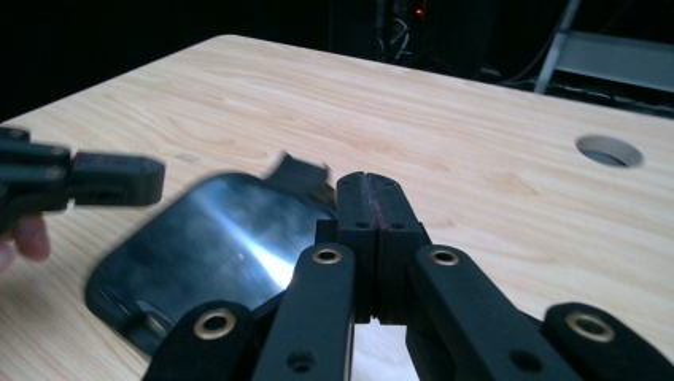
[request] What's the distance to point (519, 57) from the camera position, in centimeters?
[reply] Around 155.9 centimetres
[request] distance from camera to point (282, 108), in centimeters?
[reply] Around 37.0 centimetres
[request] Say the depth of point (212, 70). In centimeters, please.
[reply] Around 45.6 centimetres
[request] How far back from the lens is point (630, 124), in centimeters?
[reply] Around 32.2 centimetres
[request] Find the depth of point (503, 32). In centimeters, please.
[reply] Around 152.9 centimetres
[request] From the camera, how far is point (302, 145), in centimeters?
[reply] Around 31.7 centimetres
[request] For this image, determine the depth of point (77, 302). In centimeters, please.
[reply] Around 20.2 centimetres
